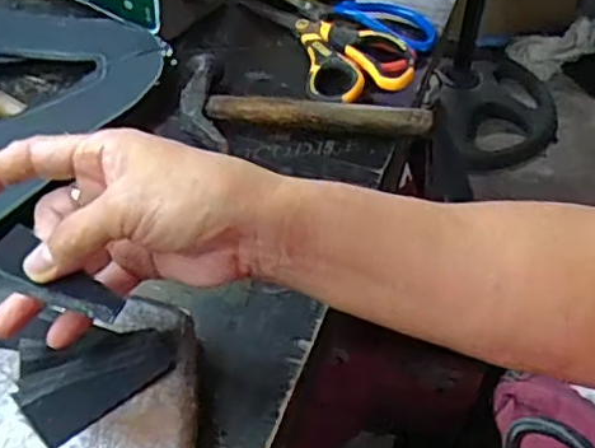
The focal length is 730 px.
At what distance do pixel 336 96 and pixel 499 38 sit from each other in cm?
137.7

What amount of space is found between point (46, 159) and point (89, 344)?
98 mm

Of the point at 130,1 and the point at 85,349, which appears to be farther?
the point at 130,1

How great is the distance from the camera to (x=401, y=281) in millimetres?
342

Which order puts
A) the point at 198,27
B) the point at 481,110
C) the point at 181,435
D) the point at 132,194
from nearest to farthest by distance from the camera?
the point at 132,194, the point at 181,435, the point at 198,27, the point at 481,110

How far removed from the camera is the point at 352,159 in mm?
527

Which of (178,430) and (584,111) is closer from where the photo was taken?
(178,430)

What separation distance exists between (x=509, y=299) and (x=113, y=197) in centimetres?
18.6

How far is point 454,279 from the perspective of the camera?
1.122ft

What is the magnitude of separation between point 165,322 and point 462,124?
4.168 ft

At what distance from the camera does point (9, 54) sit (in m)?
0.58

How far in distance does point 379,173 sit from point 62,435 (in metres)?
0.27

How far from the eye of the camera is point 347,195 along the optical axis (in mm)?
337

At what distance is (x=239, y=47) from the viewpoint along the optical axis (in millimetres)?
631

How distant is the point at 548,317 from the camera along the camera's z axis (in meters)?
0.34

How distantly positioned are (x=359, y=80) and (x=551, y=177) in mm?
1131

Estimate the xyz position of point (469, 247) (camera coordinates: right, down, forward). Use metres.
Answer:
(0.081, 0.011, 0.342)

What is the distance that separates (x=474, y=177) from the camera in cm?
154.4

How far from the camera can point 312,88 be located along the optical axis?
0.57 metres

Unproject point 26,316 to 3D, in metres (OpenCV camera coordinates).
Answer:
(-0.127, 0.043, 0.351)

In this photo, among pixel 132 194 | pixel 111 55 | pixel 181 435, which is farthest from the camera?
pixel 111 55

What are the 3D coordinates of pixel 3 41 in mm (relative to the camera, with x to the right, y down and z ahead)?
(-240, -149, 589)
